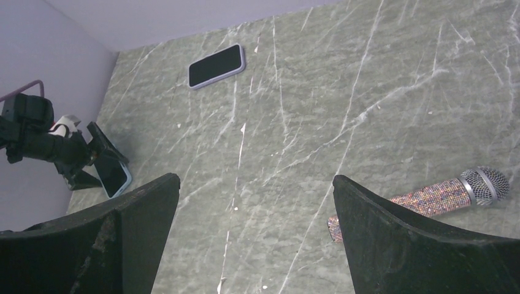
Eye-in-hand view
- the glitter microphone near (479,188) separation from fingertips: 32.7 centimetres
